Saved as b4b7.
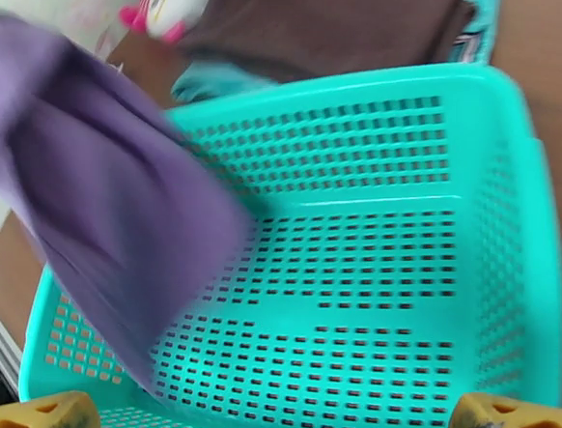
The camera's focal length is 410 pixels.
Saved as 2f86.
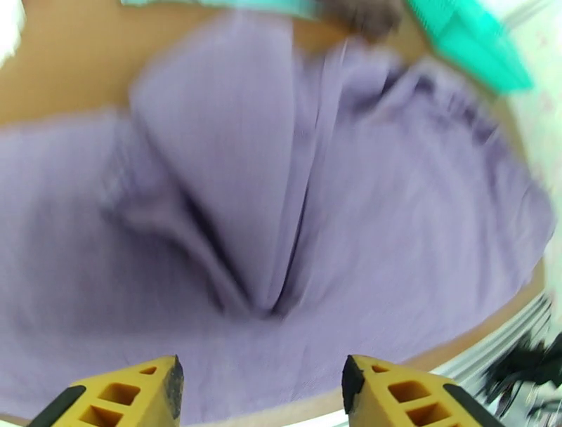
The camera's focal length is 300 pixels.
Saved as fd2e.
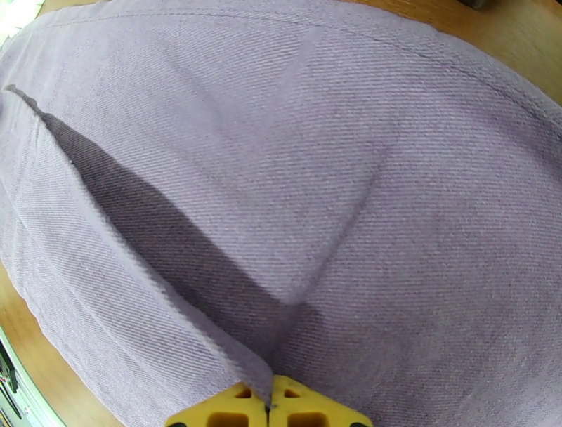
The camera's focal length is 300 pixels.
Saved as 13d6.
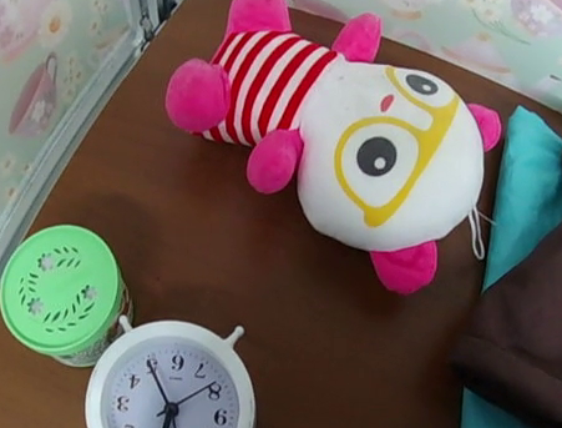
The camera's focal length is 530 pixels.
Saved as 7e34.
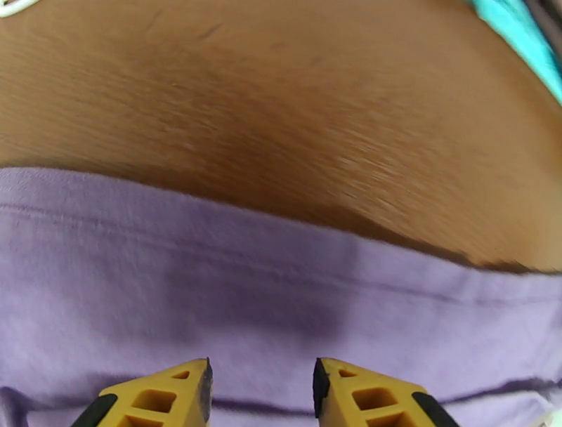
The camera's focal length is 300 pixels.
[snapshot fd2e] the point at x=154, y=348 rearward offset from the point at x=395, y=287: 2.2 centimeters
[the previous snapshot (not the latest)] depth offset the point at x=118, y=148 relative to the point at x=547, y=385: 10.9 centimeters
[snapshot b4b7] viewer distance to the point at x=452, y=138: 25.4 centimeters
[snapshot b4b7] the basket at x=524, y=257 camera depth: 16.4 centimeters
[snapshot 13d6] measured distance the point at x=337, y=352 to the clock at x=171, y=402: 10.0 centimeters
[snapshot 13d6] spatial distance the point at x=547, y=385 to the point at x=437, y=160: 13.2 centimeters
